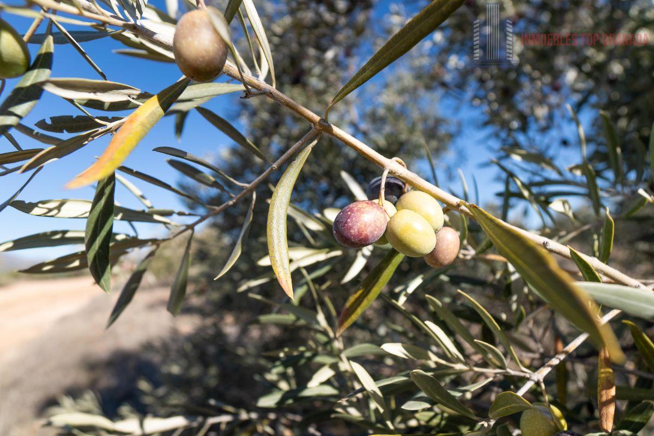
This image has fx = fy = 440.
the cluster of olives at x=398, y=223 longest dimension: 4.5 cm
gripper opening for the dark purple olive at x=359, y=224: 1.7 cm
the single olive at top at x=199, y=45 grip opening: 1.6 cm
